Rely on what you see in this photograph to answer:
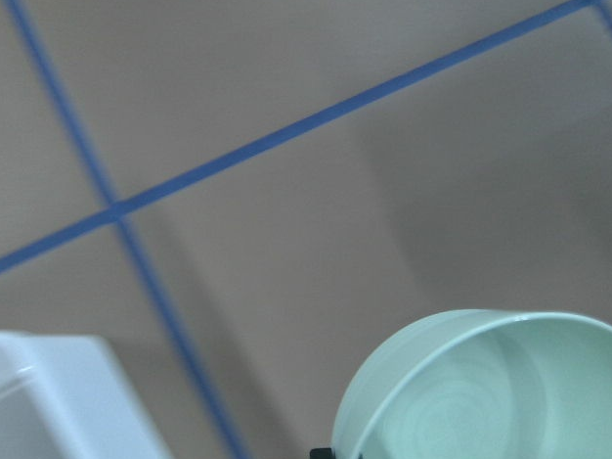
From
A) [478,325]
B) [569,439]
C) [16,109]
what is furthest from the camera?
[16,109]

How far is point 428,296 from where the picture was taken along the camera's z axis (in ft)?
1.023

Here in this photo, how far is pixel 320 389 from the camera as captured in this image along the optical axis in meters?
0.302

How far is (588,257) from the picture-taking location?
0.319 m

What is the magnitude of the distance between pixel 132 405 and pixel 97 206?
0.443 feet

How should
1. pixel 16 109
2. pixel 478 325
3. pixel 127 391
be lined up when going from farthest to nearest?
pixel 16 109 > pixel 127 391 > pixel 478 325

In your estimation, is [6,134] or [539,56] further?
[539,56]

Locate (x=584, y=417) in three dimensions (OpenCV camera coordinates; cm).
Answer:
(11.6, 7.9, 18.9)

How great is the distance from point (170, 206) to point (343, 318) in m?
0.142

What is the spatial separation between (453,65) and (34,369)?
32.4 centimetres

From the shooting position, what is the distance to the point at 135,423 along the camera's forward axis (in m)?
0.285

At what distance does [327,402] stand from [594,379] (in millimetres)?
164

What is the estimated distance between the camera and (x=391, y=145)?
1.066ft

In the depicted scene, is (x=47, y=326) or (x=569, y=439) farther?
(x=47, y=326)

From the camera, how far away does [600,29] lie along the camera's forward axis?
342 mm

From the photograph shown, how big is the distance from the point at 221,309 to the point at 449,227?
0.548ft

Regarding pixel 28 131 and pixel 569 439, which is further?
pixel 28 131

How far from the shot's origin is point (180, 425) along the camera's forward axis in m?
0.297

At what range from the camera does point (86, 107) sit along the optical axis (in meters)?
0.321

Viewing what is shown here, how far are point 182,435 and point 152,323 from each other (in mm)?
75

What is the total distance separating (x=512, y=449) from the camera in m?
0.198

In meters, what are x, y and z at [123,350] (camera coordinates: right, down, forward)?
(-0.121, 0.081, 0.301)

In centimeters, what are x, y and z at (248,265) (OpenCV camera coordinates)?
(-3.9, 2.5, 31.1)
